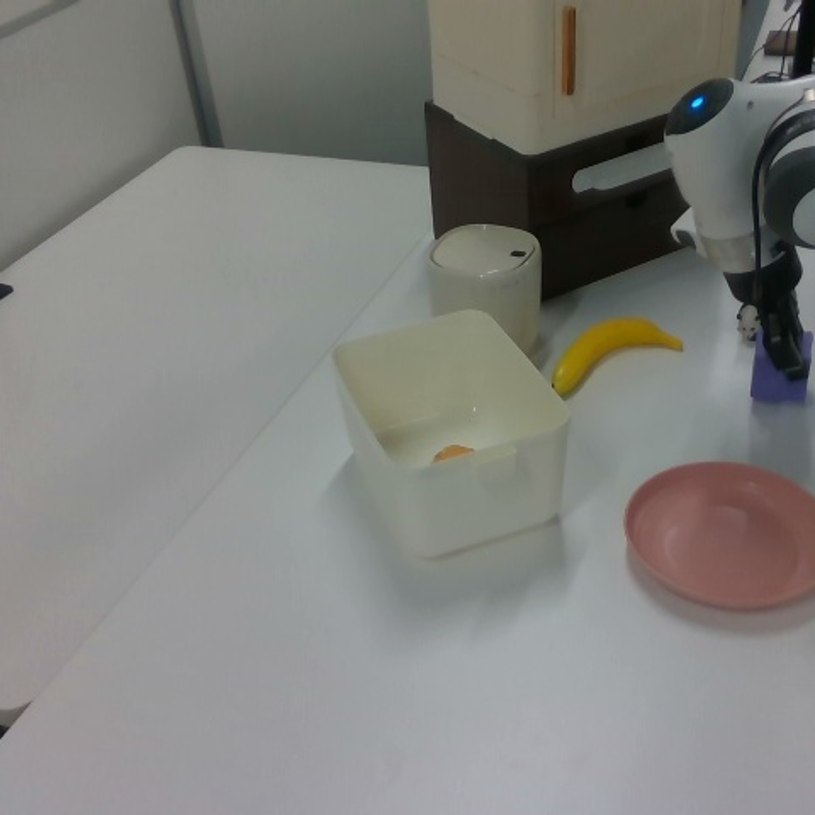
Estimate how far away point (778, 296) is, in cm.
105.2
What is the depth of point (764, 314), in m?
1.071
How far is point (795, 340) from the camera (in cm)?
109.8
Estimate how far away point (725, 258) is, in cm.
102.3
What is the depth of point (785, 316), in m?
1.073
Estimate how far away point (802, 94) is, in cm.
92.1
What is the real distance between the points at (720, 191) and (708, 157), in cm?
3.8
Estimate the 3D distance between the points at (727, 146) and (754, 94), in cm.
5.1
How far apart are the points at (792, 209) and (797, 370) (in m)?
0.293
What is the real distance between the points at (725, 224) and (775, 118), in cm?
10.9
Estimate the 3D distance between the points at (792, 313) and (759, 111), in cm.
24.5
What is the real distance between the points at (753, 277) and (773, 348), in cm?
7.9
